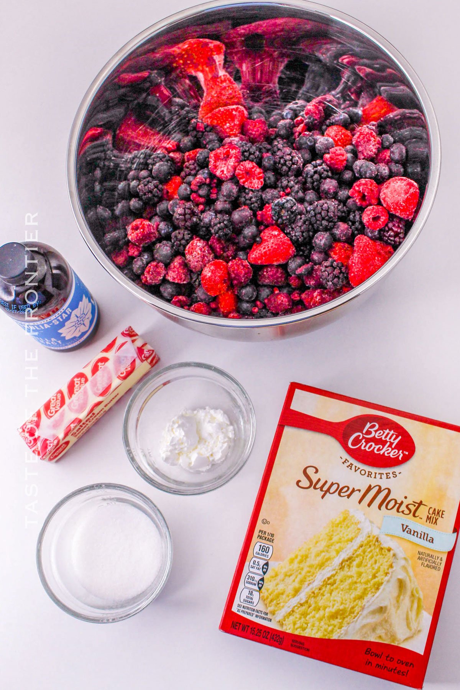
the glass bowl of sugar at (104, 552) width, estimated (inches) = 3.6
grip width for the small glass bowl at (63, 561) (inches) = 3.6
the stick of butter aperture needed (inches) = 1.3
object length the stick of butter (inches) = 4.2
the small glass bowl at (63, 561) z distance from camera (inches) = 22.4
